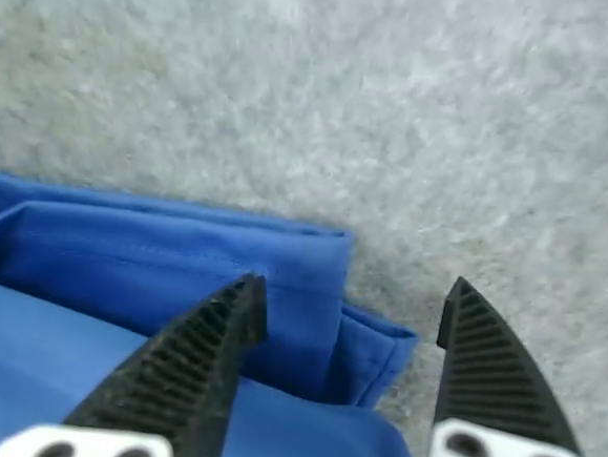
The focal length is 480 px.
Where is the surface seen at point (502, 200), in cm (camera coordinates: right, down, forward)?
(5.5, -0.8, 13.4)

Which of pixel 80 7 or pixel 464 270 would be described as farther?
pixel 464 270

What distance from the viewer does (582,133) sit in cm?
12.7

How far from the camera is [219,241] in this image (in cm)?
13.7

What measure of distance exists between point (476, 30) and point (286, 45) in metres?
0.046

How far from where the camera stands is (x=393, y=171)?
13.1cm

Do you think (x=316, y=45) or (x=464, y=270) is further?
(x=464, y=270)

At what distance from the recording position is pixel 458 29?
0.117 meters

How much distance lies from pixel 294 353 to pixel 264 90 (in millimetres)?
80

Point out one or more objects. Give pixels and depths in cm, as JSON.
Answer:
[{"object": "blue shirt", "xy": [173, 263], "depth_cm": 14.2}]

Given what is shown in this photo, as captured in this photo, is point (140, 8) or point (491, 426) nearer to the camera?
point (491, 426)

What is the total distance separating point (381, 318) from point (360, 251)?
0.024m

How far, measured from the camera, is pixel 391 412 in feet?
0.543

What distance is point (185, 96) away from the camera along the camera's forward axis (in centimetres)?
12.2

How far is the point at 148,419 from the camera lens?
0.082 m

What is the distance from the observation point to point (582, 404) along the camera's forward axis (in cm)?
16.4

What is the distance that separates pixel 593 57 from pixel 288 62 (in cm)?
7.6

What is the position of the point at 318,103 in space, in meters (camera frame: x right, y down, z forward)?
(0.004, -0.032, 0.123)
